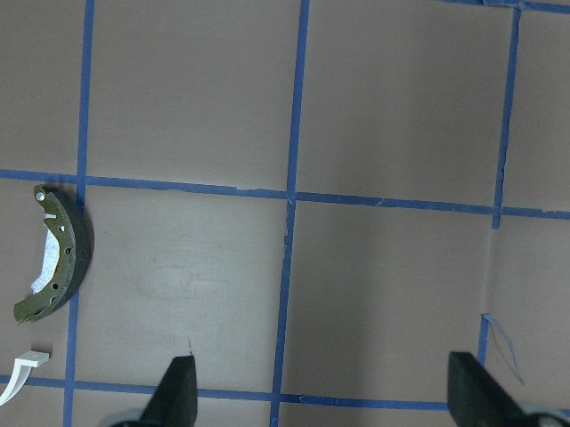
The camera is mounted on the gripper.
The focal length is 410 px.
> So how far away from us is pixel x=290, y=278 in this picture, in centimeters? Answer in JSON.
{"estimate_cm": 48.0}
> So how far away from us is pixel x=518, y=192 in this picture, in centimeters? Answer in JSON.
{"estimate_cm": 48.2}
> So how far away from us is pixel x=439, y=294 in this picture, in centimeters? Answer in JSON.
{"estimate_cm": 48.5}
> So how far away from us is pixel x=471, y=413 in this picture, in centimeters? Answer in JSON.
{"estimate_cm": 12.6}
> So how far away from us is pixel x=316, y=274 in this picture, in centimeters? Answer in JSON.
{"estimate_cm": 48.0}
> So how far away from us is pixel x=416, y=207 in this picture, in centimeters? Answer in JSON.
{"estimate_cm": 47.9}
